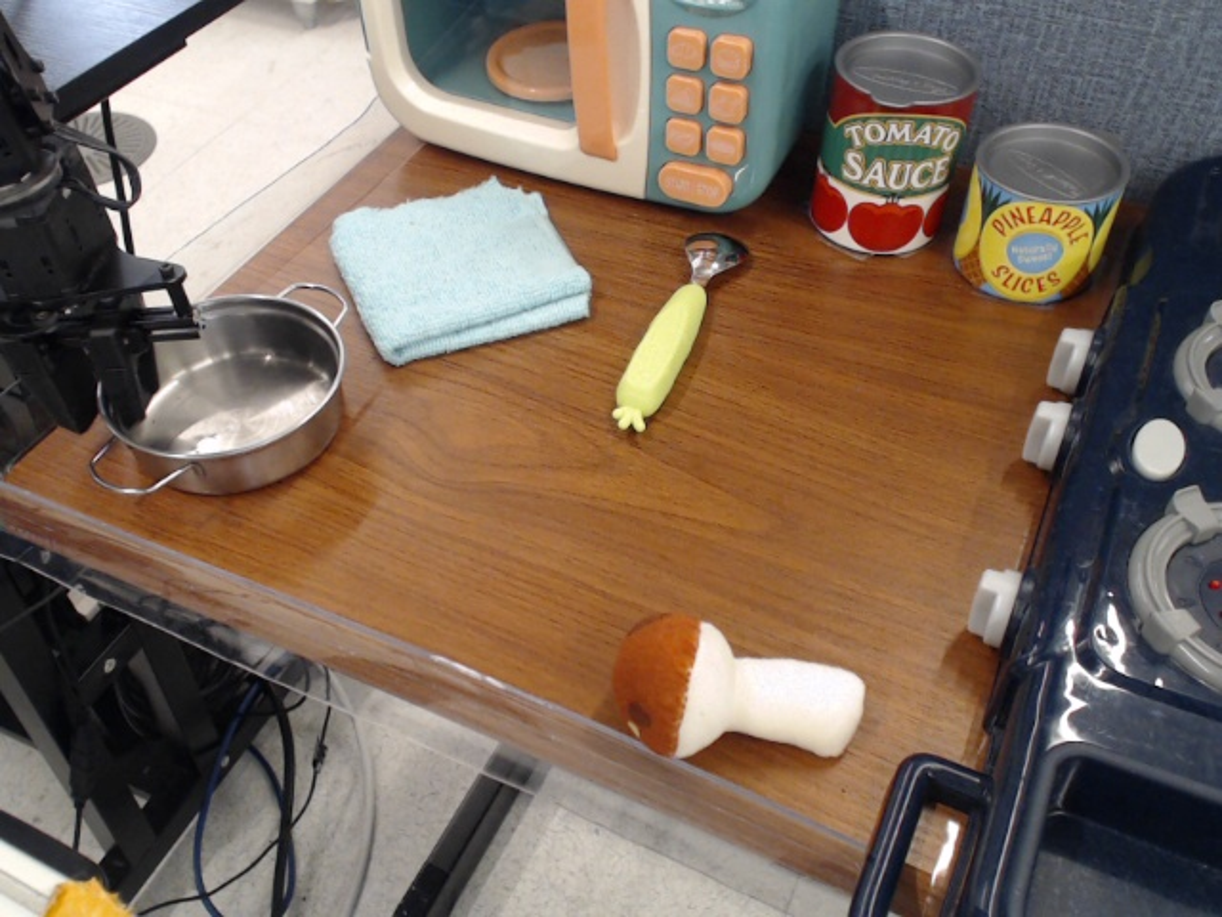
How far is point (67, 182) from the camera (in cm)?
43.4
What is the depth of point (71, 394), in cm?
47.6
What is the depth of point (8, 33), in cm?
39.3
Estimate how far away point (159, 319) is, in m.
0.45
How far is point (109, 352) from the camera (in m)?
0.45
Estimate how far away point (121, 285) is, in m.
0.44
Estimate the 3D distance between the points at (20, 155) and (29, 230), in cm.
2.7
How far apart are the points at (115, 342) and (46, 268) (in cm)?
3.6
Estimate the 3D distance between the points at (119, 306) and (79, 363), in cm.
5.1
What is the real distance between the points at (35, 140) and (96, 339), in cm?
7.5
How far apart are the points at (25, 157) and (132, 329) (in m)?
0.07
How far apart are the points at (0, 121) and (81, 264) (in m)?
0.06
